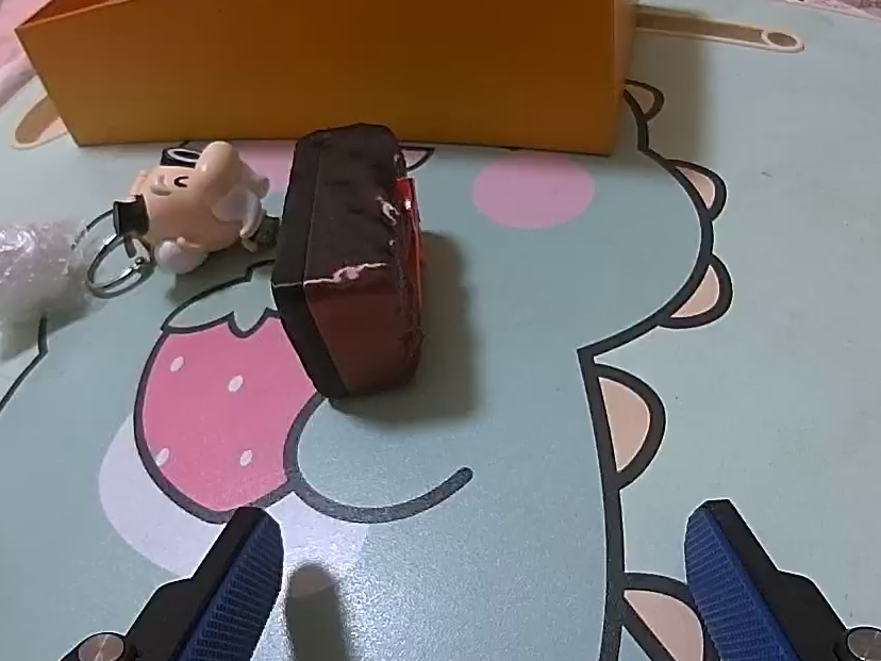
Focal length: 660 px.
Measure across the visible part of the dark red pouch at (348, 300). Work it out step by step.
True size ≈ 6.4 cm
Opposite edges: (337, 128), (355, 397)
Size in pixels = sqrt((355 - 337)^2 + (397 - 128)^2) = 270 px
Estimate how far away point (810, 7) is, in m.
0.255
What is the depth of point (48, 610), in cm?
12.2
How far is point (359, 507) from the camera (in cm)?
13.3
